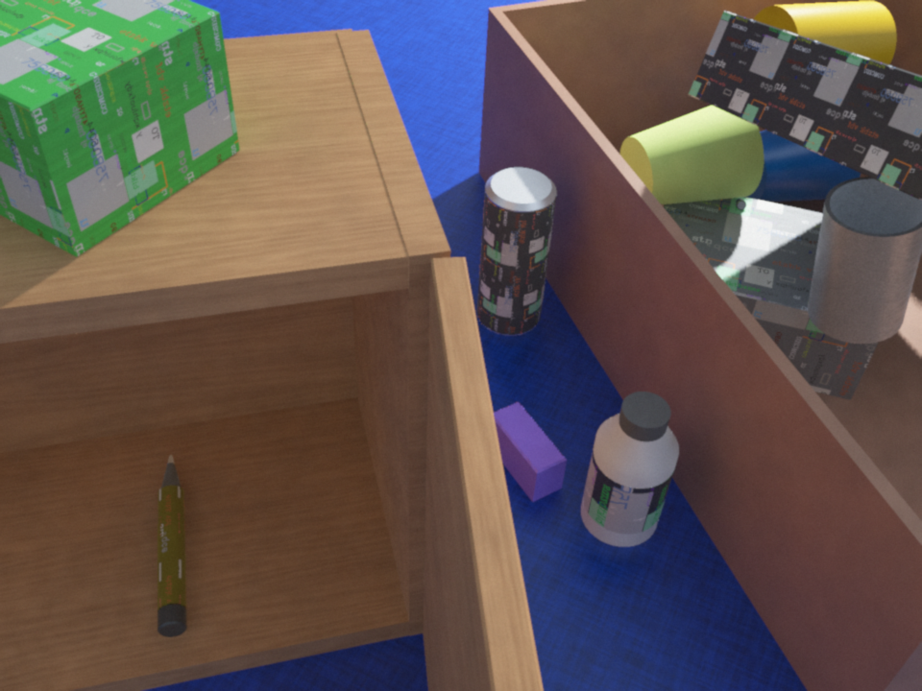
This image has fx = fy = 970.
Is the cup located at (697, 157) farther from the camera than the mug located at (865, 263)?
Yes.

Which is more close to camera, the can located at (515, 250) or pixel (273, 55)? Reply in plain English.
Pixel (273, 55) is closest.

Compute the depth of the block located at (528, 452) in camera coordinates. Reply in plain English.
Maybe 26 in.

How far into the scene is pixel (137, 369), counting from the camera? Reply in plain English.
It's 25 in away.

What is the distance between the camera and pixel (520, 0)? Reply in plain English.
Somewhere near 48 in.

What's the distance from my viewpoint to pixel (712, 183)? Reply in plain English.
30 in or so.

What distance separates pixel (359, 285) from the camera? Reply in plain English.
That's 15 in.

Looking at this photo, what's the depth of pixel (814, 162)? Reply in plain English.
It's about 34 in away.

